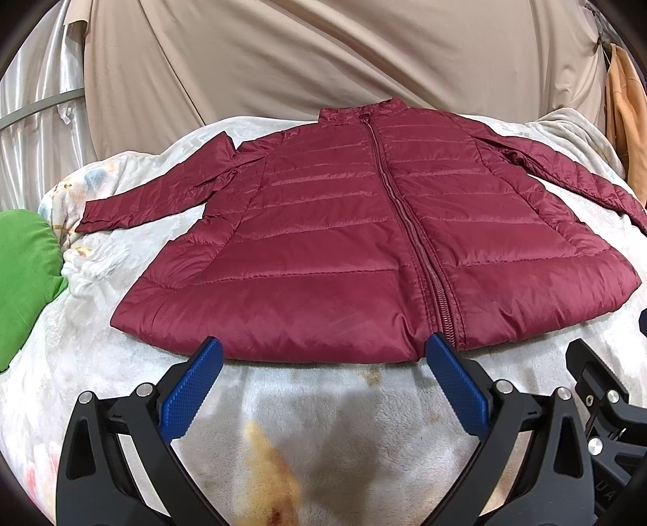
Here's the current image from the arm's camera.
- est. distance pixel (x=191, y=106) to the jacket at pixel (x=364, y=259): 714 mm.
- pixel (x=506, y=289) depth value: 139 mm.
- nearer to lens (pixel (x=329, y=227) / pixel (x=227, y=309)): Pixel (x=227, y=309).
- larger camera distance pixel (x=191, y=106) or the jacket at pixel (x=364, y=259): Pixel (x=191, y=106).
